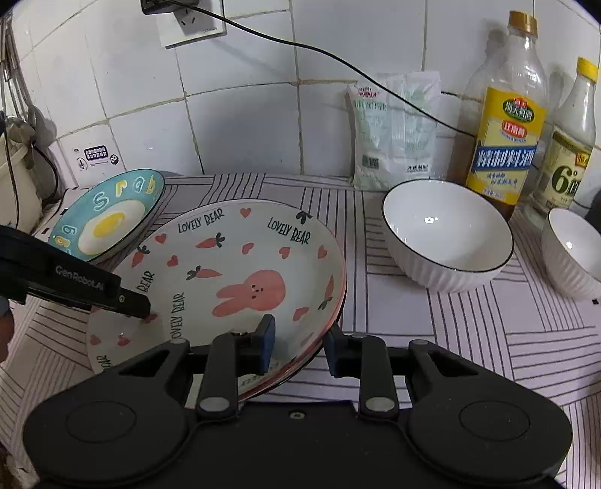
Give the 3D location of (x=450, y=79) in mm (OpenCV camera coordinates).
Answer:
(187, -217, 249)

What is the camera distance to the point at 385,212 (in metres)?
0.222

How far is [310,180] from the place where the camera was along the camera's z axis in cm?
36.1

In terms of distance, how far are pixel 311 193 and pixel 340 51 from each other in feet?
0.597

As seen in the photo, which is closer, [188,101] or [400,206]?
[400,206]

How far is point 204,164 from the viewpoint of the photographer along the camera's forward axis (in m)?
0.386

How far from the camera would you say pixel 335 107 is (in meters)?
0.307

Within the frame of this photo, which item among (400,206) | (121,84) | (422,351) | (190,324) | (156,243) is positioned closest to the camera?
(422,351)

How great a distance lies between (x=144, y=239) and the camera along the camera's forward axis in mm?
305

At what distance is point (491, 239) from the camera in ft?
0.687

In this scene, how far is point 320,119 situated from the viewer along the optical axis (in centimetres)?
32.1

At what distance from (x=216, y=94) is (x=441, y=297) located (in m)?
0.349

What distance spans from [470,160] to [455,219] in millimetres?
119

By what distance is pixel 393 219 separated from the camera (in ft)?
0.771

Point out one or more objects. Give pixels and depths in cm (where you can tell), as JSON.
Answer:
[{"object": "yellow label", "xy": [503, 128], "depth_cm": 21.2}, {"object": "yellow cap", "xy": [587, 69]}, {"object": "pale packet", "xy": [394, 132], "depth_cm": 26.8}, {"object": "desk", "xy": [470, 331], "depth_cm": 19.7}, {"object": "white ribbed bowl", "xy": [447, 241], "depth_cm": 24.6}, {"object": "white tiled wall", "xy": [244, 124], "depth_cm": 33.7}]

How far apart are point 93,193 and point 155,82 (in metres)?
0.202

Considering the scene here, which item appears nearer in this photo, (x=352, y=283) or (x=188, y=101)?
(x=352, y=283)

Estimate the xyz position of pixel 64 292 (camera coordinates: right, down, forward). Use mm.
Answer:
(-127, 19, 112)
